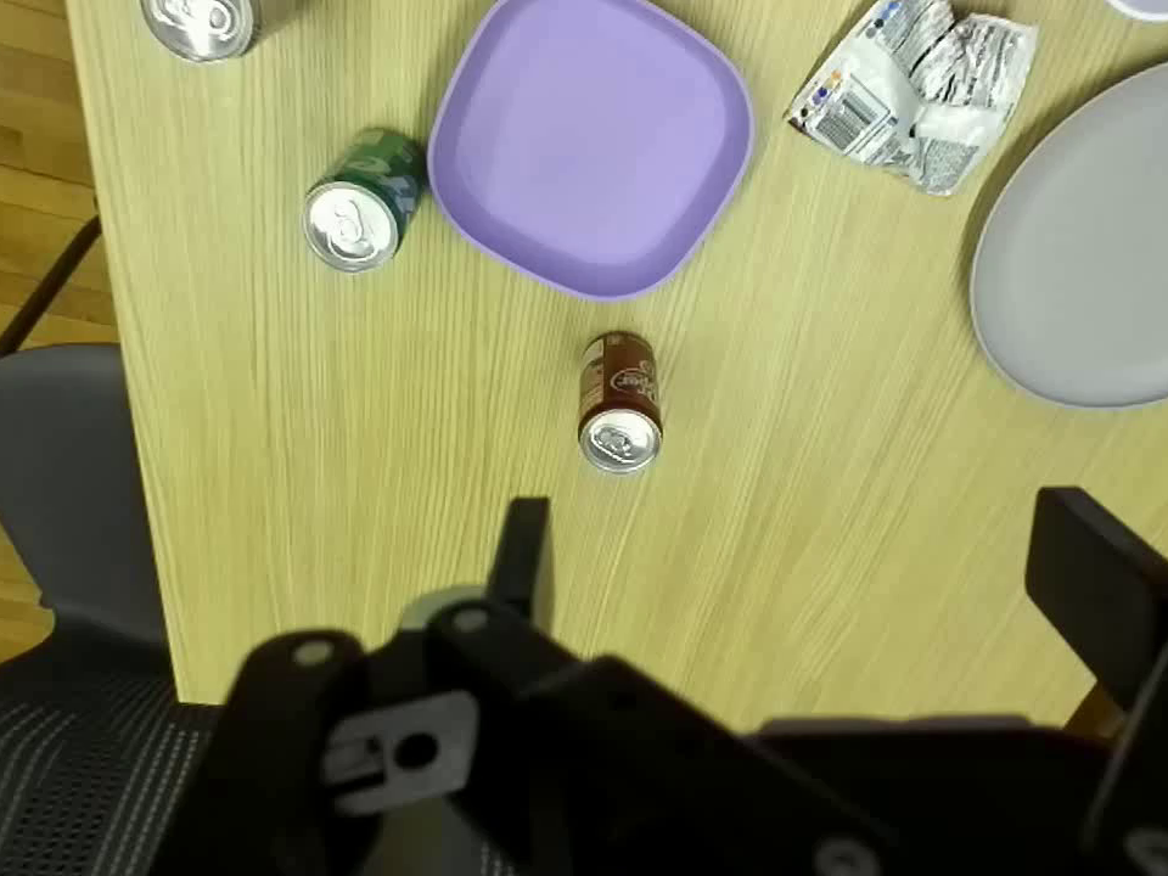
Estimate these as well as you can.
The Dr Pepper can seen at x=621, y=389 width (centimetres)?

5.3cm

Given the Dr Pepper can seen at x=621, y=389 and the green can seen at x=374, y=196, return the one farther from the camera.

the Dr Pepper can

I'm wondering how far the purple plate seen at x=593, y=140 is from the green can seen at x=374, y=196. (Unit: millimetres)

154mm

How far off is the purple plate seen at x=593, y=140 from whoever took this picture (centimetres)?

57.5cm

